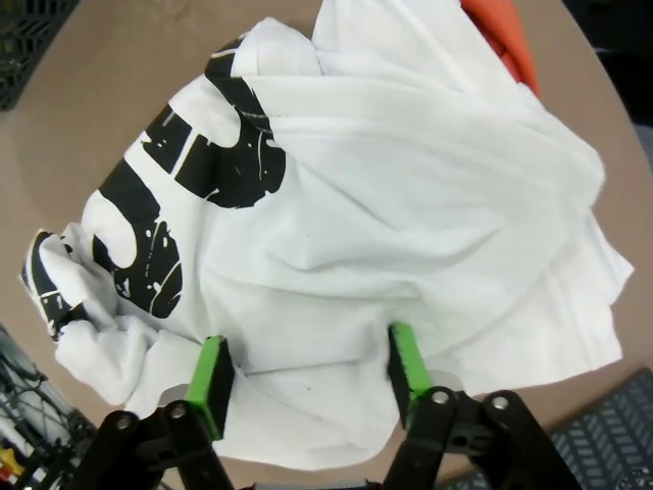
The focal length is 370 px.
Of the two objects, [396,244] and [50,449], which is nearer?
[396,244]

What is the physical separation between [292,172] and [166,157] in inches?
2.10

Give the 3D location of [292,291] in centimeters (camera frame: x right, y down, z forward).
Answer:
(-1.2, 1.2, 12.5)

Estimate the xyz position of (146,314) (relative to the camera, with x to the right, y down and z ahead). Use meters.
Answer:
(-0.078, 0.026, 0.147)

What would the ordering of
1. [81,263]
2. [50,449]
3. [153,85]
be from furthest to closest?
[50,449] → [153,85] → [81,263]

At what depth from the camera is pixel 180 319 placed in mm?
141

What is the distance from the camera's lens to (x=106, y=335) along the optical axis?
0.138 meters

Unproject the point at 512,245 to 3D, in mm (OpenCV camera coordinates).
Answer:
(62, -3, 115)

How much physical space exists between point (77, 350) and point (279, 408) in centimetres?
9.4

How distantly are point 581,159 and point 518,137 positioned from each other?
0.025 metres

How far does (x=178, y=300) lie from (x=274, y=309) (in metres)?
0.043

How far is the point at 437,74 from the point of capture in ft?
0.332

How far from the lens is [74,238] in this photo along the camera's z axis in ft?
0.497

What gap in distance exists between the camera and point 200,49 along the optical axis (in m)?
0.194

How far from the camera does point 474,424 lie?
87mm

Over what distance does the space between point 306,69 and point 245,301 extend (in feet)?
0.268

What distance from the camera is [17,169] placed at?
0.239 meters

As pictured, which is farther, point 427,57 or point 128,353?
point 128,353

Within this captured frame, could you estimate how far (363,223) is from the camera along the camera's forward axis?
11.7cm

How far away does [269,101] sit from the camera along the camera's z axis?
110mm

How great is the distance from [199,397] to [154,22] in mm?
223

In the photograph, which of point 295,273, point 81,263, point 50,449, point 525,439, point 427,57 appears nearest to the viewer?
point 525,439

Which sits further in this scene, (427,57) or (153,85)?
(153,85)
